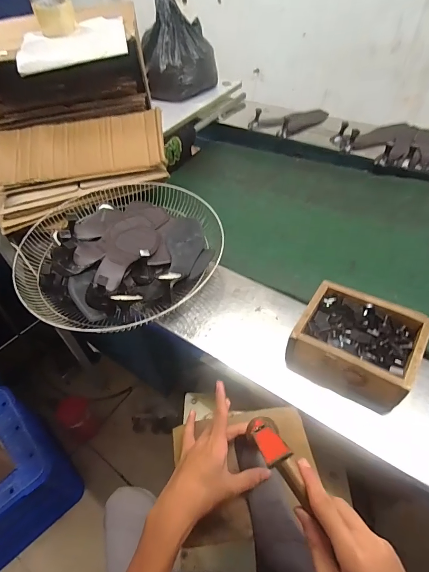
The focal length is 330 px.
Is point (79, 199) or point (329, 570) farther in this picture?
point (79, 199)

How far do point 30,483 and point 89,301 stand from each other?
0.717 metres

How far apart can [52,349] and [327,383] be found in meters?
1.216

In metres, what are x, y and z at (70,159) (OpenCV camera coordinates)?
(-0.381, -0.324, 0.884)

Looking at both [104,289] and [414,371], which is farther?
[104,289]

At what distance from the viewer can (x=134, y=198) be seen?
848 millimetres

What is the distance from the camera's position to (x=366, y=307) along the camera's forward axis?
578 millimetres

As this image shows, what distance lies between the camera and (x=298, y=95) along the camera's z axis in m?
1.922

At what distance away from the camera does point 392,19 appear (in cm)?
151.9

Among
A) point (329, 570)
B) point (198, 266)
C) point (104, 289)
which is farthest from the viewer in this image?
point (198, 266)

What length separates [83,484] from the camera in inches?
44.82

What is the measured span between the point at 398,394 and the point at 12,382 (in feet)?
4.356

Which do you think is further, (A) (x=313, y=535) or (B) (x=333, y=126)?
(B) (x=333, y=126)

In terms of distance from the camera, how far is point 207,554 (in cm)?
48.9

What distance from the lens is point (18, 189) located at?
2.805 ft

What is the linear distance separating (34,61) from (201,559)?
1109 mm

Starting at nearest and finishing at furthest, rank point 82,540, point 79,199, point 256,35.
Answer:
point 79,199 → point 82,540 → point 256,35

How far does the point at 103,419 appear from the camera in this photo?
1.291 metres

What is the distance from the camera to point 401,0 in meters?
1.467

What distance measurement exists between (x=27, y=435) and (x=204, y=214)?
2.925 feet

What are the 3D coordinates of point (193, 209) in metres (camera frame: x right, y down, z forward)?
(-0.053, -0.178, 0.819)

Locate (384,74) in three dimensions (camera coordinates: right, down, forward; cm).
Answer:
(75.5, -93.7, 165.5)

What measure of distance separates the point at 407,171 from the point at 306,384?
0.712 meters
